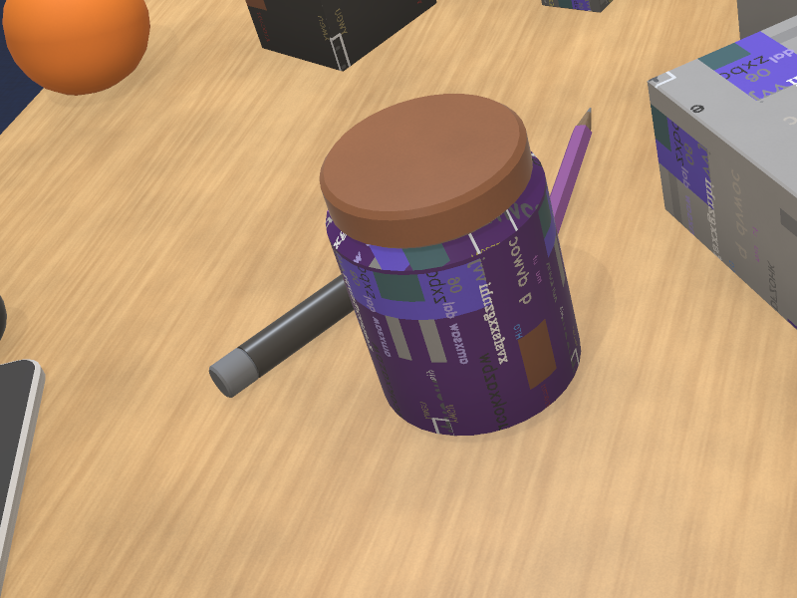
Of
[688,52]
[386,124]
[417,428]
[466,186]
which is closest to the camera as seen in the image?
[466,186]

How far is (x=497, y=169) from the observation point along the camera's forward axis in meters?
0.393

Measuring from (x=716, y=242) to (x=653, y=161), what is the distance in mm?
76

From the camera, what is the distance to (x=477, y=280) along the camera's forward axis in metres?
0.402

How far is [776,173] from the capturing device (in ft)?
1.381

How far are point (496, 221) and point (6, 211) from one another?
352 mm

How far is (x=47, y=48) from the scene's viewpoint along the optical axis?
690mm

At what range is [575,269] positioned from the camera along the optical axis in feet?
1.672

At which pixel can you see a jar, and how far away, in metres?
(452, 262), 0.396 metres

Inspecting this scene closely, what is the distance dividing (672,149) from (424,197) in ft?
0.463

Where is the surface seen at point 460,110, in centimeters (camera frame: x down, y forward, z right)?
(-6.4, 42.6, 2.1)

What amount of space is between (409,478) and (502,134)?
4.98 inches

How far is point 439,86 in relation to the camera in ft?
2.123

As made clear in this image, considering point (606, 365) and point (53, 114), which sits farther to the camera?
point (53, 114)

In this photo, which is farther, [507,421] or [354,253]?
[507,421]

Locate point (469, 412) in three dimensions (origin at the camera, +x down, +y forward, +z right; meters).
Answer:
(0.039, 0.438, 0.025)

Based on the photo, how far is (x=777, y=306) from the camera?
45.9 centimetres

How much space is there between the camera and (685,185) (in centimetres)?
49.2
